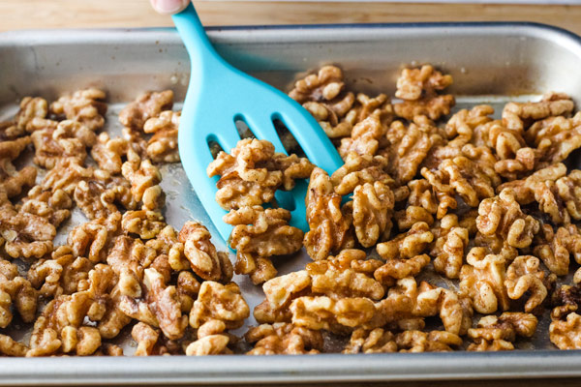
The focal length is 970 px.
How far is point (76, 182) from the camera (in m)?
0.423
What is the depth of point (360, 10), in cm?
50.2
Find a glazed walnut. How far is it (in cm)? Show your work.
Position in the image: (324, 218)
Endpoints: (319, 168), (328, 254)
Size in pixels = sqrt((328 - 319)^2 + (254 - 168)^2) = 86 px
Actual size ≈ 3.5 cm
Depth = focal length * actual size / size in pixels = 970 * 3.5 / 86 = 39.5 cm
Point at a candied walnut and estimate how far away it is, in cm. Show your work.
Position in the image: (255, 173)
Endpoints: (208, 176), (310, 163)
Size in pixels = sqrt((310 - 208)^2 + (176 - 163)^2) = 103 px
Actual size ≈ 4.2 cm
Depth = focal length * actual size / size in pixels = 970 * 4.2 / 103 = 39.6 cm
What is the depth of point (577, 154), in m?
0.433
